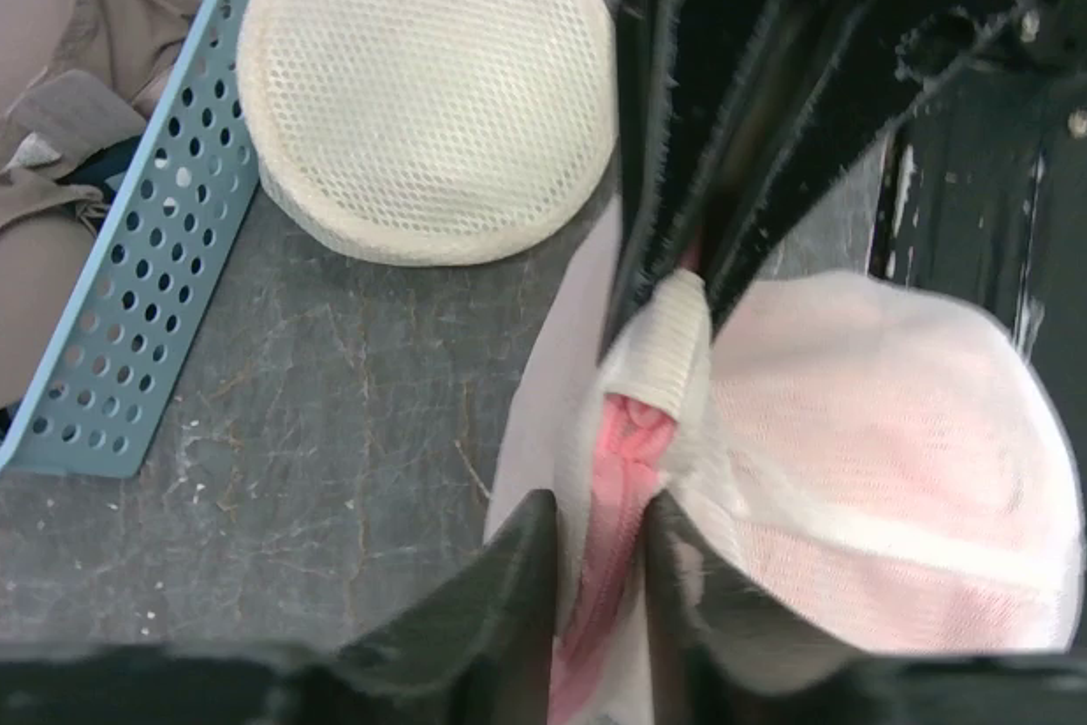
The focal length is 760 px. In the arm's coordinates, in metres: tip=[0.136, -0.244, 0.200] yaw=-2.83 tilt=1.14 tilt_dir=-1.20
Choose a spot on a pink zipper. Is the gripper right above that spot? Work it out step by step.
Pink zipper: at (635, 435)
Spot straight below the gripper: (598, 505)
Offset right in the image ≈ 0.009 m
Offset up in the image ≈ 0.010 m
Image right, in the arm's axes = (cos(yaw), sin(yaw)) = (cos(-2.83), sin(-2.83)) = (-0.952, -0.307)
Image up, in the arm's axes = (-sin(yaw), cos(yaw)) = (0.307, -0.952)
Move = offset right × image right + offset up × image up = 0.009 × (-0.952, -0.307) + 0.010 × (0.307, -0.952) = (-0.005, -0.012) m
Target = tip + move = (0.136, -0.244) + (-0.005, -0.012) = (0.131, -0.256) m
Length of the move = √((-0.005)² + (-0.012)²) = 0.013 m
Lined up (within 0.02 m)? 0.013 < 0.02, so yes
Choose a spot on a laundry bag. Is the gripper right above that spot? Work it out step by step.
Laundry bag: at (846, 433)
Spot straight below the gripper: (598, 505)
Offset right in the image ≈ 0.056 m
Offset up in the image ≈ 0.021 m
Image right, in the arm's axes = (cos(yaw), sin(yaw)) = (cos(-2.83), sin(-2.83)) = (-0.952, -0.307)
Image up, in the arm's axes = (-sin(yaw), cos(yaw)) = (0.307, -0.952)
Move = offset right × image right + offset up × image up = 0.056 × (-0.952, -0.307) + 0.021 × (0.307, -0.952) = (-0.047, -0.037) m
Target = tip + move = (0.136, -0.244) + (-0.047, -0.037) = (0.089, -0.281) m
Length of the move = √((-0.047)² + (-0.037)²) = 0.060 m
Lined up (within 0.02 m)? 0.060 ≥ 0.02, so no
